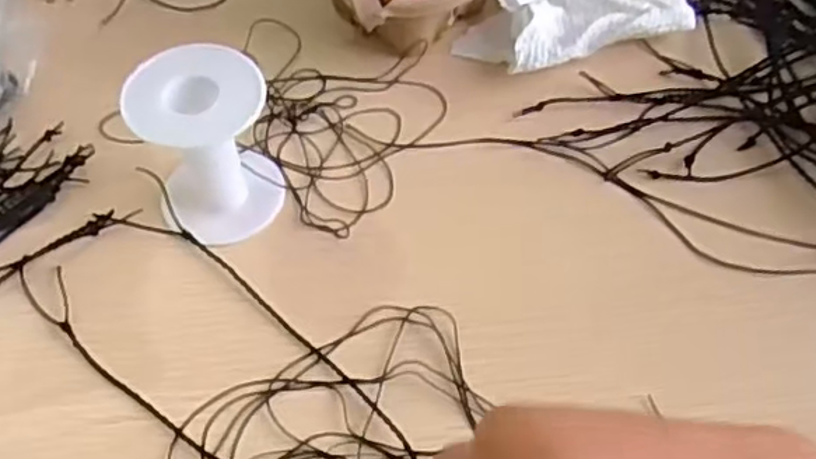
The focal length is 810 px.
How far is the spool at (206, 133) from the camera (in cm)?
35.6
